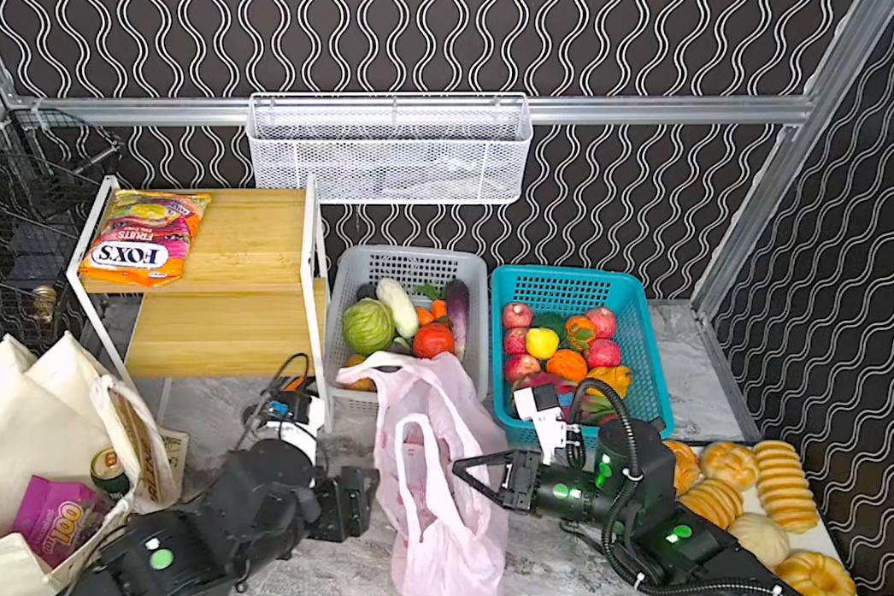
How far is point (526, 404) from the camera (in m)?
0.711
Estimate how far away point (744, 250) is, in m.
1.131
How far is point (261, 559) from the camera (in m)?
0.541
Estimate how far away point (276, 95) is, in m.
0.960
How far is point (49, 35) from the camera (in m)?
0.888
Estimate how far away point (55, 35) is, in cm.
88.6
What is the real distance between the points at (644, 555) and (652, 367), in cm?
48.7
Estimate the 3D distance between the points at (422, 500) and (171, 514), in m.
0.238
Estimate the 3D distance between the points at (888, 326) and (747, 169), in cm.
36.5
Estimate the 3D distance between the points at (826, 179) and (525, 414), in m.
0.640
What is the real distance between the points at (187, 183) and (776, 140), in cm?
95.2
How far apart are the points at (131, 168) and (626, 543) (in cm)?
92.7
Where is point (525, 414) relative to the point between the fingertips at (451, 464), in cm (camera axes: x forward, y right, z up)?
-2.5, 7.9, 6.0
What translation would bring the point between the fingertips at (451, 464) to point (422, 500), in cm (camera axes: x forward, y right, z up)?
-11.3, -4.4, -1.8
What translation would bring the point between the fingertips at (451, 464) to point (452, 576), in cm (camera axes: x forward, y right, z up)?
-3.7, -0.4, -11.8
